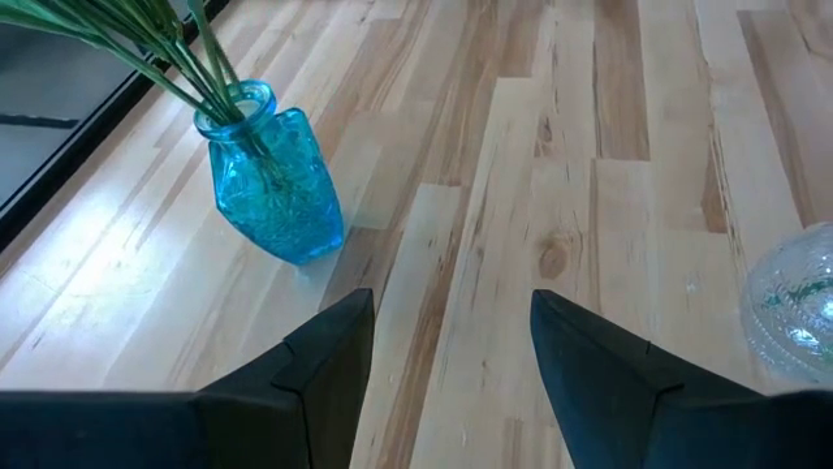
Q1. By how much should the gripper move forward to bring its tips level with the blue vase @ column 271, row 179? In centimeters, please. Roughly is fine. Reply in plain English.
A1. The approach depth from the fingertips to the blue vase @ column 271, row 179 is about 15 cm.

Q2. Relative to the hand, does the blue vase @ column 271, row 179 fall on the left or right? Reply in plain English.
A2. The side of the gripper that the blue vase @ column 271, row 179 is on is the left.

